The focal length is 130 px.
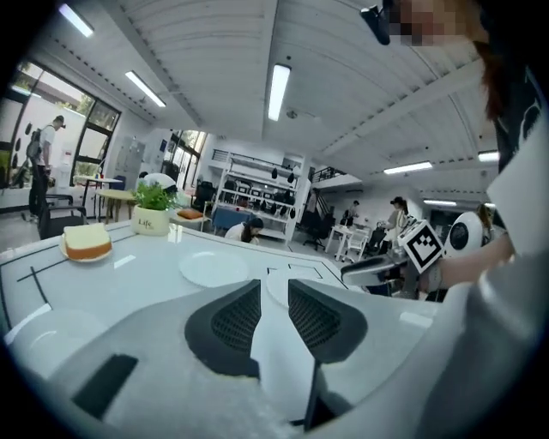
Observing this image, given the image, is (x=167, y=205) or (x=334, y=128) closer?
(x=167, y=205)

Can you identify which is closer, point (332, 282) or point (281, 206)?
point (332, 282)

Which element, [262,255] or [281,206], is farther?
[281,206]

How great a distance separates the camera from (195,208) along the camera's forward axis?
3.032 m

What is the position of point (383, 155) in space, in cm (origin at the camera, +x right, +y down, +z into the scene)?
(278.1, -152.6, 251.5)

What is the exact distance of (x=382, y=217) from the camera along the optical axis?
400.4 centimetres

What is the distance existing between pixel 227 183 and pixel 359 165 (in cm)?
406.0

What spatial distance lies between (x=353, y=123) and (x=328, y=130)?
643 mm

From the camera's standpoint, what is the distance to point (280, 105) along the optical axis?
167.7cm

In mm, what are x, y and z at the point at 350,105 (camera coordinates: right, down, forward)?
(1271, -1830, 1572)

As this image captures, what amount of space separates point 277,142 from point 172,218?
333.4cm

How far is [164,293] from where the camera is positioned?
0.490 feet

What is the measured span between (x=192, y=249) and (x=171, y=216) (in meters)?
2.631

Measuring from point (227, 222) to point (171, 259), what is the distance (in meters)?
2.098

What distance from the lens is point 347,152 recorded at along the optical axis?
10.085 ft

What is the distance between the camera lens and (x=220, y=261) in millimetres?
299

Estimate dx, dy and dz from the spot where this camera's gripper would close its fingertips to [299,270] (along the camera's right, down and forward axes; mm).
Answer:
(70, 112, 260)

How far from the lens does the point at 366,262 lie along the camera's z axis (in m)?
0.229

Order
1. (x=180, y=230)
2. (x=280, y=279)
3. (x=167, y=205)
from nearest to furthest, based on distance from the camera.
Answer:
1. (x=280, y=279)
2. (x=167, y=205)
3. (x=180, y=230)

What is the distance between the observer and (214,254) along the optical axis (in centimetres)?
32.8

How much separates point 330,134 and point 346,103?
3.402 feet

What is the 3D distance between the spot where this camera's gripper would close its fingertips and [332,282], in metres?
0.310

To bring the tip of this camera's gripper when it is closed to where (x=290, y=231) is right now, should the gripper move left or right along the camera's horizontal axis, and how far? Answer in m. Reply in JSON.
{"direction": "right", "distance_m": 0.462}

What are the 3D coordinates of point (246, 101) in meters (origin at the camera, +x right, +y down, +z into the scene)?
(-0.551, -2.324, 2.095)

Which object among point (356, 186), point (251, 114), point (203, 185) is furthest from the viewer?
point (356, 186)

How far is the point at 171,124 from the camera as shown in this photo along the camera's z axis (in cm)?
293.7

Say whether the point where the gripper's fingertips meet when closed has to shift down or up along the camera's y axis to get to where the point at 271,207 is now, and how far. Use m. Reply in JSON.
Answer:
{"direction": "up", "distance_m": 0.250}
